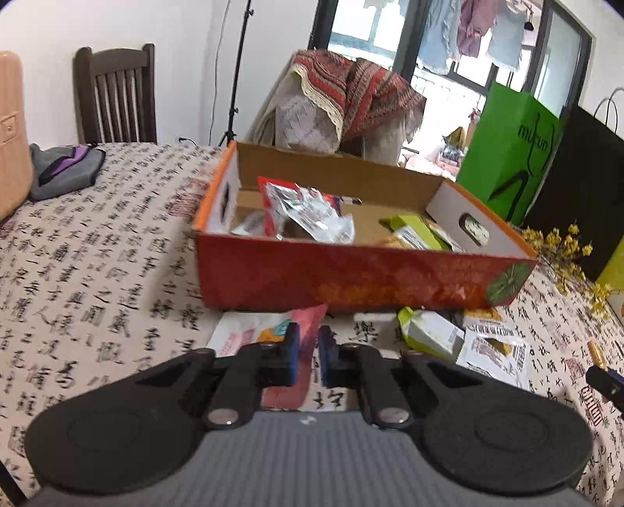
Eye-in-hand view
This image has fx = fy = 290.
What's the camera's distance to the surface at 209,474, in mm? 40 mm
Which one is less deep in the scene, the surface at 137,444 or the orange box @ 351,273? the surface at 137,444
Any idea how far the orange box @ 351,273 is from the surface at 188,170, in mm? 340 mm
What distance separates the surface at 196,296 from the camera, in mm? 232 mm
How far into the scene is the surface at 188,170, counting from the camera, in mm? 417 mm
